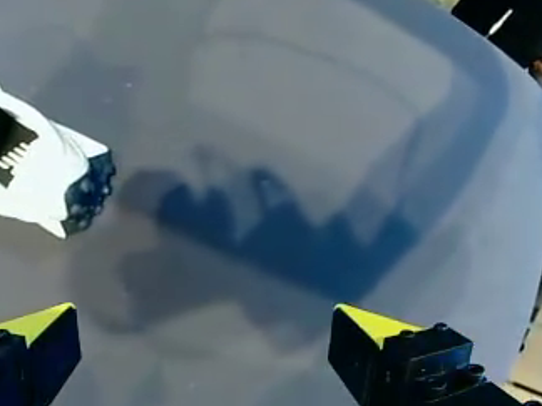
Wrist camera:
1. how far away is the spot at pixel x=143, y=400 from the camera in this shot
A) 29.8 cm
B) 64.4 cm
A
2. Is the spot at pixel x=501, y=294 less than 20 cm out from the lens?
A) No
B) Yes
A
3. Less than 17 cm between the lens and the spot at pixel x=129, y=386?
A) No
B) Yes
A
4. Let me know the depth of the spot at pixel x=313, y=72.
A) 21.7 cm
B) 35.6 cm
B
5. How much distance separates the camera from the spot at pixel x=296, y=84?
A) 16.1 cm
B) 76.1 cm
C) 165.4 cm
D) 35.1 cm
D
